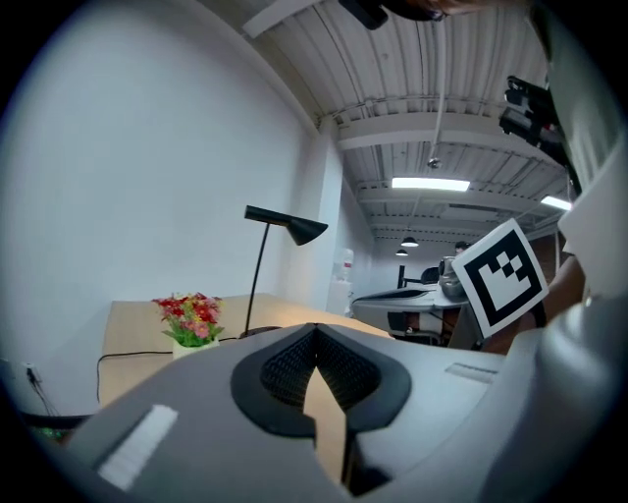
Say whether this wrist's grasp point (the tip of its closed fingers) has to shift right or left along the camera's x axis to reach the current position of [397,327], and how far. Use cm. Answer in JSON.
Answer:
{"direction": "right", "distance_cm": 7.6}

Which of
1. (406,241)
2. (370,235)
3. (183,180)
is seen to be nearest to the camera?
(183,180)

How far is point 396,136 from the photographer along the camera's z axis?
1.364 m

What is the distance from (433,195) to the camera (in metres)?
2.598

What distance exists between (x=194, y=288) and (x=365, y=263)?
440.7 centimetres

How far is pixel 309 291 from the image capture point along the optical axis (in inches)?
52.14

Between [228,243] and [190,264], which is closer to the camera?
[190,264]

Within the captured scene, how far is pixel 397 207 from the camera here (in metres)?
3.822

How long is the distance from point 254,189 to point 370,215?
430.7 cm

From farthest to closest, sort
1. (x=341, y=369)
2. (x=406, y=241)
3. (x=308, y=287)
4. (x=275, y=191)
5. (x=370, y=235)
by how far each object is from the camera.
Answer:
1. (x=370, y=235)
2. (x=406, y=241)
3. (x=308, y=287)
4. (x=275, y=191)
5. (x=341, y=369)

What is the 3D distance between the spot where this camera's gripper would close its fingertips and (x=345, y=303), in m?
1.902

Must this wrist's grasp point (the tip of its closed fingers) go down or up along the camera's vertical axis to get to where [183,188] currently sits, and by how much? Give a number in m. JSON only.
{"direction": "up", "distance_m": 0.372}

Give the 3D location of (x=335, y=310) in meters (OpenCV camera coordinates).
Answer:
(0.278, 0.791, 1.858)

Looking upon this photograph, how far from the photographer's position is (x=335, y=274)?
6.581ft

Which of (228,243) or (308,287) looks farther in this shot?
(308,287)

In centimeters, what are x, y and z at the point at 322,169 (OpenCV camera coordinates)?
(8.9, -86.7, 145.6)

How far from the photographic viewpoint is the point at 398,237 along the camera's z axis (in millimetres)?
4434

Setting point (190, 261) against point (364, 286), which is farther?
point (364, 286)

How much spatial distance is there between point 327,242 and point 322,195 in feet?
1.639

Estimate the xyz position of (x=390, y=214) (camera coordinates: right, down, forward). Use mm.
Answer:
(2399, -1146, 4300)

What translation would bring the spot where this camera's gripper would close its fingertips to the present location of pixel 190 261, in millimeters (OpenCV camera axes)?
(-653, 4, 534)

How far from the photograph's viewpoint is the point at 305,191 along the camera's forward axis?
1.495m

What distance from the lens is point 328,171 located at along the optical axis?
150.8 centimetres

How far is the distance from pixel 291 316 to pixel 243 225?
663 millimetres

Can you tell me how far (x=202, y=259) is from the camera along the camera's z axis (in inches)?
27.72

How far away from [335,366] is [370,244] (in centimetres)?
506.3

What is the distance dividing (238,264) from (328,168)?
1330mm
